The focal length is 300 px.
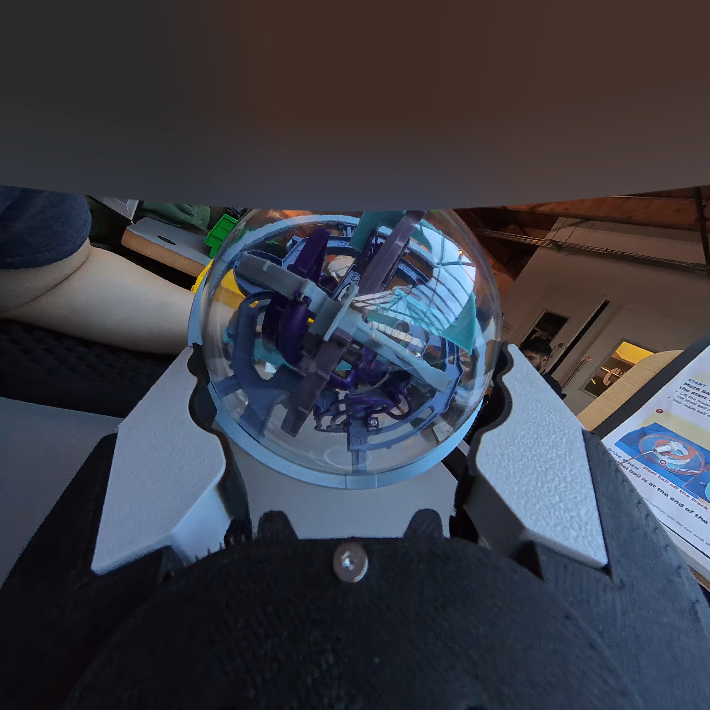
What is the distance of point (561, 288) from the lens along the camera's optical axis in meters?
4.56

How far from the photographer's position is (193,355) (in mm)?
113

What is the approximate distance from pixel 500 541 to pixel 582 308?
532.9cm

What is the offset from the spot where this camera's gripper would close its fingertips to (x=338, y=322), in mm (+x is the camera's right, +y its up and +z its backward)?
(-4, -2, 50)

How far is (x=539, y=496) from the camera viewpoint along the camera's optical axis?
64 mm

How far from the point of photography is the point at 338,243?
0.12 metres

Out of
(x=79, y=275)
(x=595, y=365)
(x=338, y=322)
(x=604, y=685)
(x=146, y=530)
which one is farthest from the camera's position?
(x=595, y=365)

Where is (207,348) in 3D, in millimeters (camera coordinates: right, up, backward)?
(-60, 3, -121)

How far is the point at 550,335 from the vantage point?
4.49 meters

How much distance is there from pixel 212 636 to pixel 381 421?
8.4 cm

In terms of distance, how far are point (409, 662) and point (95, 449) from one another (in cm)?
8.3

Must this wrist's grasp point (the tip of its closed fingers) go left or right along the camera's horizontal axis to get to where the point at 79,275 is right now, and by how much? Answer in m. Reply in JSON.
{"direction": "left", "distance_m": 0.250}

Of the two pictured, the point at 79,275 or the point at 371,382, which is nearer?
the point at 371,382

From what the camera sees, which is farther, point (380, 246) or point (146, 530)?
point (380, 246)

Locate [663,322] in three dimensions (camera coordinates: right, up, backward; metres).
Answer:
(3.646, 0.387, -3.523)

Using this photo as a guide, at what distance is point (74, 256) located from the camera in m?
0.26

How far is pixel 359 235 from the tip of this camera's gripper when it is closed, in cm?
5.1

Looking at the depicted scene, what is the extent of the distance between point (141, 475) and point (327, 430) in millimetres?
64

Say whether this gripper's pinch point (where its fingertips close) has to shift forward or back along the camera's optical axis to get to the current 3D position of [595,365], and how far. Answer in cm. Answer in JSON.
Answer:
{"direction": "forward", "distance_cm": 379.9}

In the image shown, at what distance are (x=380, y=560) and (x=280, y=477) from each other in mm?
272

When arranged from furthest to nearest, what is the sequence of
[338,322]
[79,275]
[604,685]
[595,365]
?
1. [595,365]
2. [79,275]
3. [338,322]
4. [604,685]

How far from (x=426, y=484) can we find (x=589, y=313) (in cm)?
495.8

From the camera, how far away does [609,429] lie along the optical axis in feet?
1.30

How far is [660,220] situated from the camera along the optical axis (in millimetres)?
3501

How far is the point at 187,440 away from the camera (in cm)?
7.7

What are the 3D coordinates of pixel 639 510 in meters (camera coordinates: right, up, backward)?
(0.059, -0.032, -0.062)

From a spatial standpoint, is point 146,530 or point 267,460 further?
point 267,460
